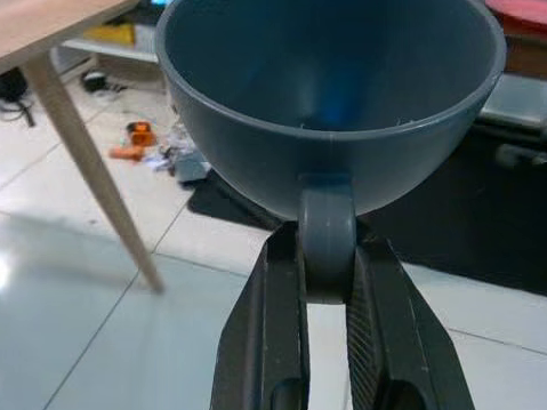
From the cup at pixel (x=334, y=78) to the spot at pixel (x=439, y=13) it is 5 cm.
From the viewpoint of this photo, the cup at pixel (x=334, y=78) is 17 cm away.
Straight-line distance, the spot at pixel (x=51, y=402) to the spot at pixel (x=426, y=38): 92 cm.
